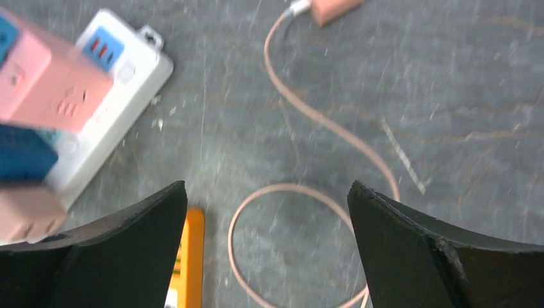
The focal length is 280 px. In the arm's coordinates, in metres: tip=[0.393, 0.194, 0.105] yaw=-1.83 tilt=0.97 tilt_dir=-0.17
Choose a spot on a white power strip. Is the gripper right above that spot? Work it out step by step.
White power strip: at (140, 70)
Where the gripper would land: (284, 182)
Gap right in the image ≈ -0.121 m
Gap up in the image ≈ 0.096 m
Image right, in the arm's axes = (cos(yaw), sin(yaw)) = (cos(-1.83), sin(-1.83)) = (-0.256, -0.967)
Image up, in the arm's axes = (-sin(yaw), cos(yaw)) = (0.967, -0.256)
Move = gap right × image right + gap up × image up = -0.121 × (-0.256, -0.967) + 0.096 × (0.967, -0.256) = (0.124, 0.092) m
New position = tip + move = (0.393, 0.194) + (0.124, 0.092) = (0.517, 0.286) m
Distance to move = √(0.124² + 0.092²) = 0.154 m
Lined up (within 0.02 m)? 0.154 ≥ 0.02, so no
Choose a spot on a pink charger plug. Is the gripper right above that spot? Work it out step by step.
Pink charger plug: at (55, 86)
Where the gripper would land: (284, 182)
Gap right in the image ≈ -0.158 m
Gap up in the image ≈ 0.070 m
Image right, in the arm's axes = (cos(yaw), sin(yaw)) = (cos(-1.83), sin(-1.83)) = (-0.256, -0.967)
Image up, in the arm's axes = (-sin(yaw), cos(yaw)) = (0.967, -0.256)
Move = gap right × image right + gap up × image up = -0.158 × (-0.256, -0.967) + 0.070 × (0.967, -0.256) = (0.108, 0.135) m
New position = tip + move = (0.393, 0.194) + (0.108, 0.135) = (0.501, 0.329) m
Distance to move = √(0.108² + 0.135²) = 0.173 m
Lined up (within 0.02 m)? 0.173 ≥ 0.02, so no
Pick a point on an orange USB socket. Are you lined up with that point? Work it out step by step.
Orange USB socket: at (193, 250)
Where the gripper would land: (284, 182)
Gap right in the image ≈ -0.076 m
Gap up in the image ≈ -0.057 m
Image right, in the arm's axes = (cos(yaw), sin(yaw)) = (cos(-1.83), sin(-1.83)) = (-0.256, -0.967)
Image up, in the arm's axes = (-sin(yaw), cos(yaw)) = (0.967, -0.256)
Move = gap right × image right + gap up × image up = -0.076 × (-0.256, -0.967) + (-0.057) × (0.967, -0.256) = (-0.036, 0.088) m
New position = tip + move = (0.393, 0.194) + (-0.036, 0.088) = (0.357, 0.282) m
Distance to move = √((-0.036)² + 0.088²) = 0.095 m
Lined up (within 0.02 m)? 0.095 ≥ 0.02, so no
